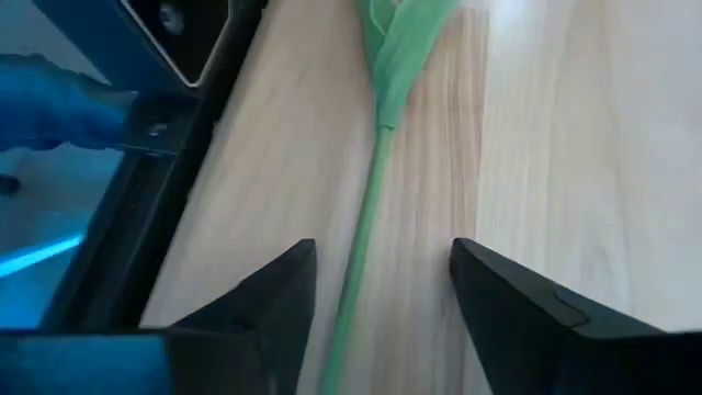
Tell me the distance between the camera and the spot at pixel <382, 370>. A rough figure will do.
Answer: The depth of the spot at pixel <382, 370> is 4 in.
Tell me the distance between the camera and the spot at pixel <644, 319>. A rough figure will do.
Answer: The depth of the spot at pixel <644, 319> is 4 in.
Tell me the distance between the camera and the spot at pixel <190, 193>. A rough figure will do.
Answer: The depth of the spot at pixel <190, 193> is 5 in.
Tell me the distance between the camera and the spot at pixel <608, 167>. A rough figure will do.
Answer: The depth of the spot at pixel <608, 167> is 5 in.
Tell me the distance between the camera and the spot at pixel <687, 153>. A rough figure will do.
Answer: The depth of the spot at pixel <687, 153> is 5 in.
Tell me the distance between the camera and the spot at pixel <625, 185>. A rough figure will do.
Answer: The depth of the spot at pixel <625, 185> is 5 in.
